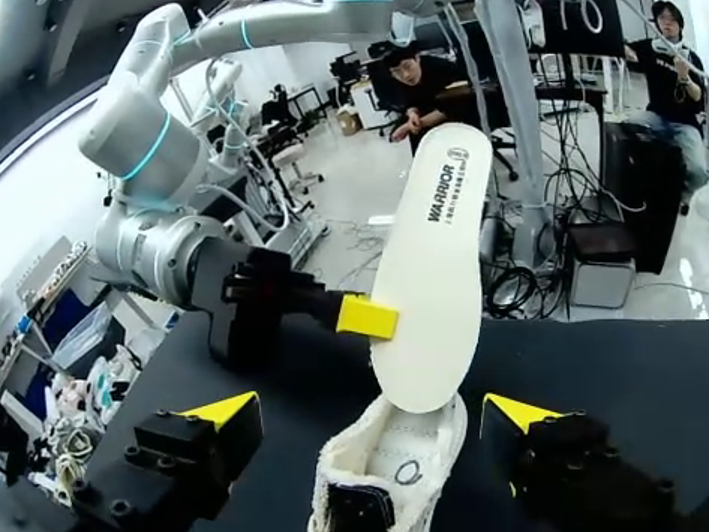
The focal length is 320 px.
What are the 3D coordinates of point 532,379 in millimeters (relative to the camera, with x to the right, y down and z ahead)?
(172, 109, 258)

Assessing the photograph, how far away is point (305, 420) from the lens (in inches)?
12.58

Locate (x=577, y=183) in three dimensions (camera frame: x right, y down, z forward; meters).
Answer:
(0.927, -0.367, 1.059)

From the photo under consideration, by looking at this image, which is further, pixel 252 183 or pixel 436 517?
pixel 252 183

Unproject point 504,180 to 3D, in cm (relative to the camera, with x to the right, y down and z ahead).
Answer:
(104.2, -61.9, 200.0)

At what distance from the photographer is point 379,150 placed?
10.469ft

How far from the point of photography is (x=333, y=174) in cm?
310.7

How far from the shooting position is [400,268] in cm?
22.6

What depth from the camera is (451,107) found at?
1342 mm

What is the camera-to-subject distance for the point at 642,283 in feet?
3.123

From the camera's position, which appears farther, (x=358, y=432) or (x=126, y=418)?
(x=126, y=418)

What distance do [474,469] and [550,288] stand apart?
3.320ft

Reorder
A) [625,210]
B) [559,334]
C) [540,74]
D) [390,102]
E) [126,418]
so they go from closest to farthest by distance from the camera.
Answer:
[559,334] < [126,418] < [625,210] < [540,74] < [390,102]

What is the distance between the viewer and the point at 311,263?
2014 mm

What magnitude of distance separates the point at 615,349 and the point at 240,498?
1.419 ft

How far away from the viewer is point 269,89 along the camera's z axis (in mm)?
4969

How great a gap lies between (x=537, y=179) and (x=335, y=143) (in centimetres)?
351.7

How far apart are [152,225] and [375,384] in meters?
0.298

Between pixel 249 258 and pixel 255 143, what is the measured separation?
2.155 m

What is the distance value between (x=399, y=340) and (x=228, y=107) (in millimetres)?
1671

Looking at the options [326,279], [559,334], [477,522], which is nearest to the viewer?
[477,522]

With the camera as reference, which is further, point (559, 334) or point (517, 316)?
point (517, 316)

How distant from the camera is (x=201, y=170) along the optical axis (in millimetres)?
338
